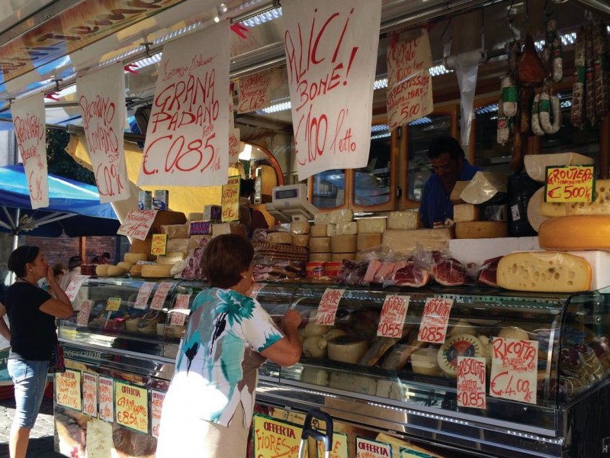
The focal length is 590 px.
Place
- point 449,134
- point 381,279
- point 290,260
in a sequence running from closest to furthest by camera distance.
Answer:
point 381,279 → point 290,260 → point 449,134

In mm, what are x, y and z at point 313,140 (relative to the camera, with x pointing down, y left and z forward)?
(-363, -33, 2422)

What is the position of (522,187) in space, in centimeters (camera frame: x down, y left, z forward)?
(-19, -98, 267)

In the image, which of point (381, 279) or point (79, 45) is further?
point (79, 45)

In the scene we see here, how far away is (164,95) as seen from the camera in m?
3.25

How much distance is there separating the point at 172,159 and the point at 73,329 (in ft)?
6.79

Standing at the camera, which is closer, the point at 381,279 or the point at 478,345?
the point at 478,345

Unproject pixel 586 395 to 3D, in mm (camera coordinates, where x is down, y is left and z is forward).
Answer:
(579, -983, 2072)

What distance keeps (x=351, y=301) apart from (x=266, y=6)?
1.44 meters

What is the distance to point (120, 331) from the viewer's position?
3974 millimetres

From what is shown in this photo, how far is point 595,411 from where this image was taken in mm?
2100

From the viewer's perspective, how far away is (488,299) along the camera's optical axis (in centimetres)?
222

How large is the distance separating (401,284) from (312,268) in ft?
3.09

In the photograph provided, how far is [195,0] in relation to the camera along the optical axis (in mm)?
2807

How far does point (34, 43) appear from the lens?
348 cm

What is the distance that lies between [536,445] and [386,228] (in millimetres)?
1511

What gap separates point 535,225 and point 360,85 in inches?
38.9

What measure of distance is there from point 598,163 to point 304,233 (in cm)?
221

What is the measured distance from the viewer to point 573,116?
9.89 ft

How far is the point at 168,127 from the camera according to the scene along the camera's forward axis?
10.5ft

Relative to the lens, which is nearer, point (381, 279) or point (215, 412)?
point (215, 412)

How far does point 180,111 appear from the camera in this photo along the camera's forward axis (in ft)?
10.4

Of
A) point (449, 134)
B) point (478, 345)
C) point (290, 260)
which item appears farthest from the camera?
point (449, 134)
